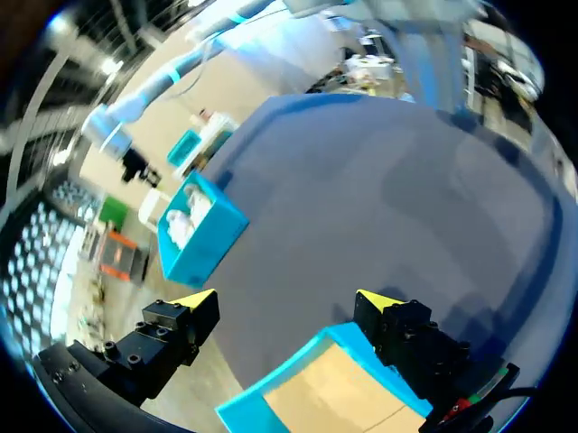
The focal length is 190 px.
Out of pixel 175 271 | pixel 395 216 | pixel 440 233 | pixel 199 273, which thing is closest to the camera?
pixel 440 233

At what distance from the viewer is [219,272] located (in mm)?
567

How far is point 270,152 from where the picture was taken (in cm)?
70.9

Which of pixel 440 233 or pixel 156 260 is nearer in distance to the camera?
pixel 440 233

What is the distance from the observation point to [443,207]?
29.8cm

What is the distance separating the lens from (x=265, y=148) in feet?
2.43

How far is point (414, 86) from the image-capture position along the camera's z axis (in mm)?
601

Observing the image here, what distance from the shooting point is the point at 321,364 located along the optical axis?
0.30 meters

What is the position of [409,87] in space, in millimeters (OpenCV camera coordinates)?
(637, -699, 653)

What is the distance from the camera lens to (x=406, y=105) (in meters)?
0.45

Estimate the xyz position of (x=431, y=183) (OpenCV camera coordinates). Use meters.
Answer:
(0.321, -0.084, 0.332)

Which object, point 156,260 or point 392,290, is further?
point 156,260

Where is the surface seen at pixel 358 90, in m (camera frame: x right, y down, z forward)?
(0.883, -1.611, 1.832)

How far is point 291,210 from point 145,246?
413.4 cm

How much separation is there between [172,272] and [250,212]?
315 mm

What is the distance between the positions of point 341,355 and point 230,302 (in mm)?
333

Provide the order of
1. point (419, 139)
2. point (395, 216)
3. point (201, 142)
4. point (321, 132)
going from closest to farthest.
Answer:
point (395, 216), point (419, 139), point (321, 132), point (201, 142)

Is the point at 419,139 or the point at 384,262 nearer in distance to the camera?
the point at 384,262

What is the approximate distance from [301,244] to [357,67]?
2.52 metres

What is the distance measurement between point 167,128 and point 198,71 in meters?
0.77

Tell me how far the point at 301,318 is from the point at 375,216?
10.68 inches

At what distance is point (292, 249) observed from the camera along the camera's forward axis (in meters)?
0.46

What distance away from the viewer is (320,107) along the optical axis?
677mm
